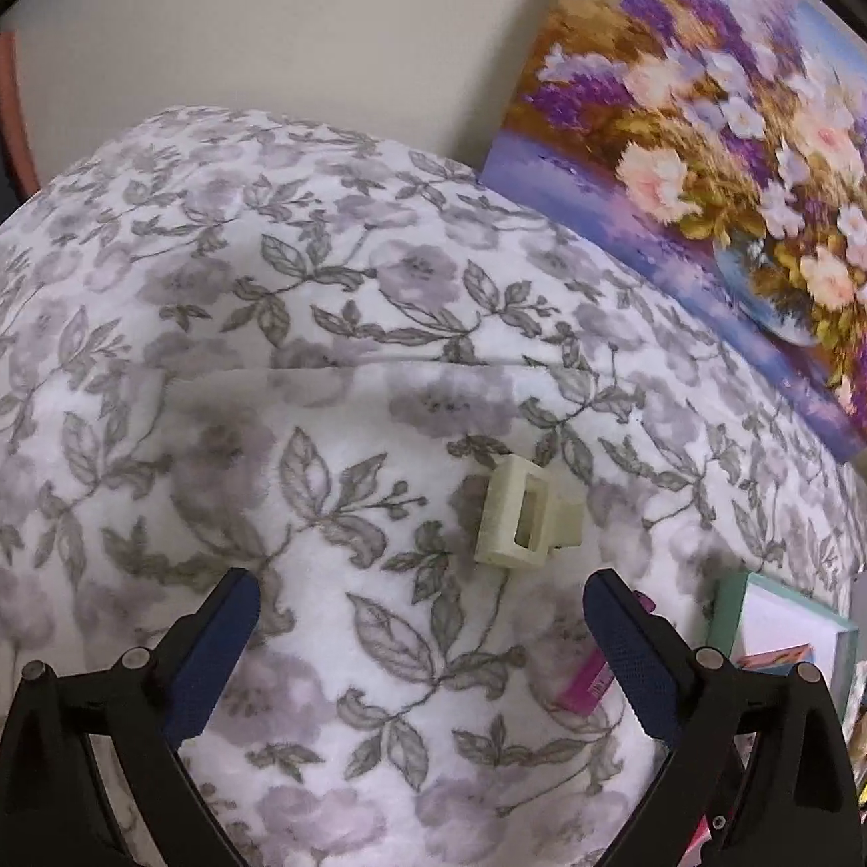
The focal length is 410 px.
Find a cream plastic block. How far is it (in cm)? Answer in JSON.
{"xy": [526, 519], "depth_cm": 19.7}
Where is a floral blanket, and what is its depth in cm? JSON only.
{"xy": [271, 344], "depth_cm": 23.1}
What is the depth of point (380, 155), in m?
0.332
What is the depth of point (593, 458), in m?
0.244
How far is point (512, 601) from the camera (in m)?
0.203
